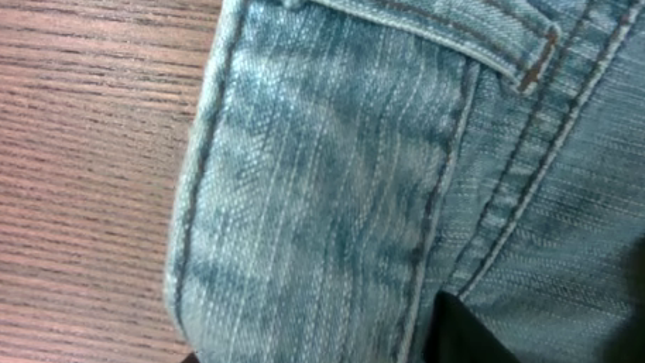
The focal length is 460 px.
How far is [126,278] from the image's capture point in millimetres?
113

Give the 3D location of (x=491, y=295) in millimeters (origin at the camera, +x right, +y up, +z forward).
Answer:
(41, -28, 109)

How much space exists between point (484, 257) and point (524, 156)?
2.6 cm

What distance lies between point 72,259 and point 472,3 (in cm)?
10.9

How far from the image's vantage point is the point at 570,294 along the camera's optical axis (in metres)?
0.109

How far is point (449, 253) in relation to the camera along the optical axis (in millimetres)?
104

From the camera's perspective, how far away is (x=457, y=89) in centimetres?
10.0

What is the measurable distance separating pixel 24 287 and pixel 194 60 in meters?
0.067

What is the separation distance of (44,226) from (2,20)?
0.048m

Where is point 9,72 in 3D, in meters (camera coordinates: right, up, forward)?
(-0.071, 0.025, 0.107)

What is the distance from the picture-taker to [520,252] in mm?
108

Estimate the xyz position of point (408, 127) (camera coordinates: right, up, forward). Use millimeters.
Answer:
(19, 12, 100)

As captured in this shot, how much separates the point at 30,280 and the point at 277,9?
0.085 m

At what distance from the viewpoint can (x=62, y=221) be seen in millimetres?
111

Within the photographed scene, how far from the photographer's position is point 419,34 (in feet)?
0.321

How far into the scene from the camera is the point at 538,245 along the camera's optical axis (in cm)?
10.7

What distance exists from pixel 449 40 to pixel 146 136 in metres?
0.072

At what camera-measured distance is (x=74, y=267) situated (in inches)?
4.44
